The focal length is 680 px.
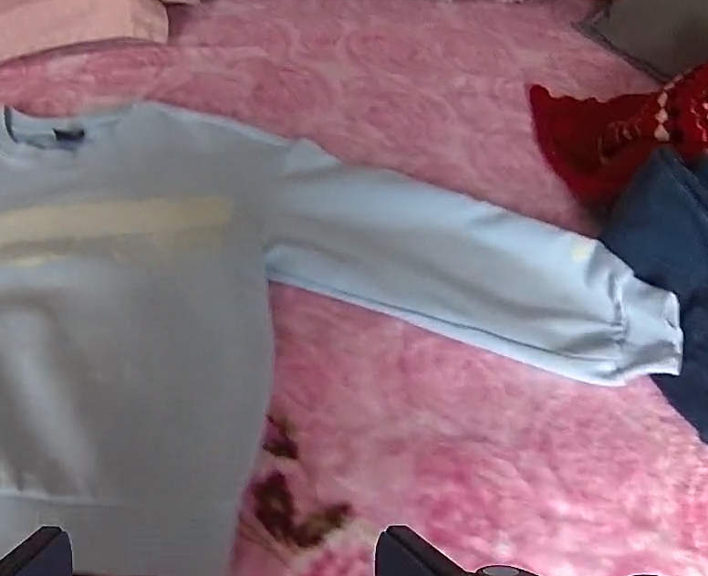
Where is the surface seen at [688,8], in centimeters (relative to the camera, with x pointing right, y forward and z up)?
(47.8, 81.2, 39.3)

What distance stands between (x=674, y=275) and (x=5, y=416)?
56.9 cm

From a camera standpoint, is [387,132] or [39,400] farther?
[387,132]

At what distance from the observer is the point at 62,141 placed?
71.6 cm

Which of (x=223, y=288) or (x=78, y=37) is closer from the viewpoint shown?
(x=223, y=288)

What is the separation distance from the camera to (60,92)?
2.555ft

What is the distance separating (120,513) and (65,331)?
18.1 centimetres

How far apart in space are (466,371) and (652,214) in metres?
0.210

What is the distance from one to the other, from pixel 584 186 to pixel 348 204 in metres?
0.251

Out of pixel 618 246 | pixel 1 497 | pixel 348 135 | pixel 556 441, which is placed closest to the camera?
pixel 1 497

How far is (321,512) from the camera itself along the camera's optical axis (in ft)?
1.486

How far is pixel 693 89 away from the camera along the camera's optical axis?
0.604 metres

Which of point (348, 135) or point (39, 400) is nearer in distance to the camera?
point (39, 400)

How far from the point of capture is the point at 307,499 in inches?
18.08

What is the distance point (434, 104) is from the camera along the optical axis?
78.8 cm

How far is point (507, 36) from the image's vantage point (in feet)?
2.959

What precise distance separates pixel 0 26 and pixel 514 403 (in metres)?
0.766

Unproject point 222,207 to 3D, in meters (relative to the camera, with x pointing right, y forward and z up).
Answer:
(-0.126, 0.649, 0.079)

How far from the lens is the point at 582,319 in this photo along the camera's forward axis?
0.588m

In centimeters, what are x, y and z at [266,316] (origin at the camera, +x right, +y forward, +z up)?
(-7.2, 55.7, -2.3)

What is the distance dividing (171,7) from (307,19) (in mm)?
195

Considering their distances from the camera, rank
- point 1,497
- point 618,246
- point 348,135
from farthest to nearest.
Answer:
point 348,135 → point 618,246 → point 1,497

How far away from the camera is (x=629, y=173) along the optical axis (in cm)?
62.3
